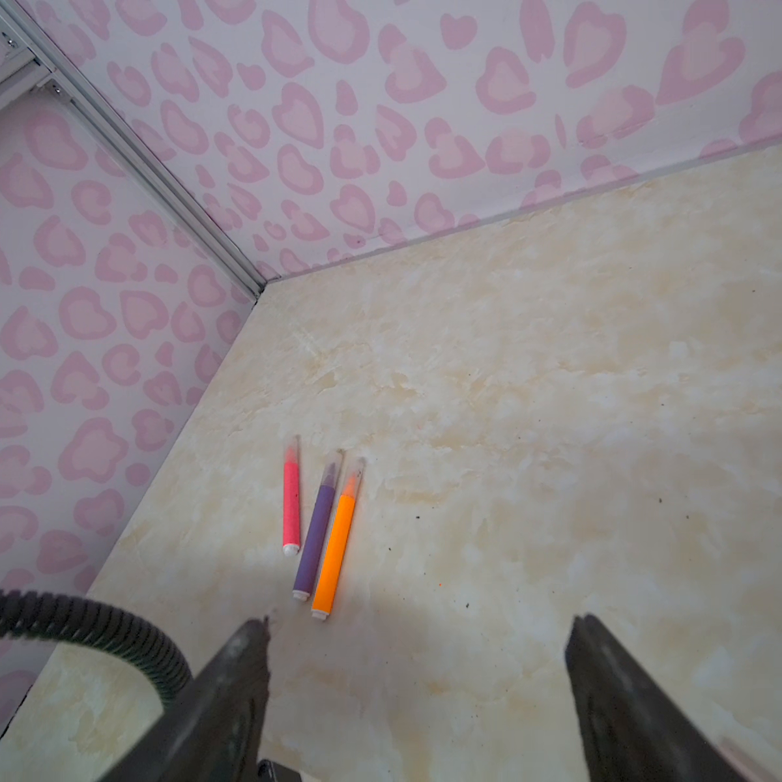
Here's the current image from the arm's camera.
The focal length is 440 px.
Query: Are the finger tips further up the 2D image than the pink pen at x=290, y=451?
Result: No.
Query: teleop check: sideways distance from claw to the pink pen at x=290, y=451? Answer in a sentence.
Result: The arm's lateral step to align the jaws with the pink pen at x=290, y=451 is 14 centimeters left.
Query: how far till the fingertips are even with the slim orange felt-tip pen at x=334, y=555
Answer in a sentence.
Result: Projected onto the approach axis, the distance from the fingertips to the slim orange felt-tip pen at x=334, y=555 comes to 22 centimeters.
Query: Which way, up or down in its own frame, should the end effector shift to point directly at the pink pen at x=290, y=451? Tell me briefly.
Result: It's down in the gripper's frame.
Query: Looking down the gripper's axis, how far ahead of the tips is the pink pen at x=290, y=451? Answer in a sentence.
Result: Along the tool axis, the pink pen at x=290, y=451 sits beyond the tool tip by 35 centimeters.
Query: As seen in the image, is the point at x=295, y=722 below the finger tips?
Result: Yes.
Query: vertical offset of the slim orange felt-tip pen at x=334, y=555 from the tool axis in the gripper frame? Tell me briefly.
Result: It's 20 centimeters down in the gripper's frame.
